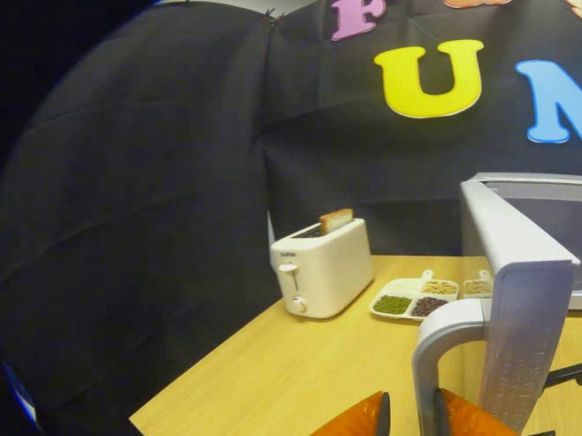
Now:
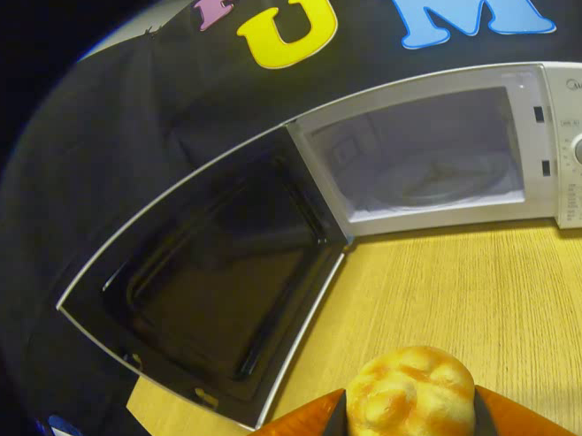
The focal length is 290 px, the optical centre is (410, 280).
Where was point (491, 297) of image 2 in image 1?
out of view
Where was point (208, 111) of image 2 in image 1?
[310, 132]
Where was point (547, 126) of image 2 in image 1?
out of view
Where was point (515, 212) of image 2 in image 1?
out of view
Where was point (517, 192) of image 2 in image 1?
out of view
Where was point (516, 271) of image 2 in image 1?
out of view
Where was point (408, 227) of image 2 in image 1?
hidden
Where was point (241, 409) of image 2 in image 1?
out of view
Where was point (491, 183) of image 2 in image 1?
out of view
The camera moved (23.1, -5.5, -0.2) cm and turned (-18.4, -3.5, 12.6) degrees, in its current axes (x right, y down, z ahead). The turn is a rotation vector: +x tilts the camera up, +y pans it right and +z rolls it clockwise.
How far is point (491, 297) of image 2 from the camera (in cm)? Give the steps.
Same point in image 1: out of view, so can't triangulate
Estimated depth: about 31.0 cm
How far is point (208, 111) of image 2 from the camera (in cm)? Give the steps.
Same point in image 1: (310, 132)
Lens distortion: too large to triangulate
Estimated depth: about 58.1 cm
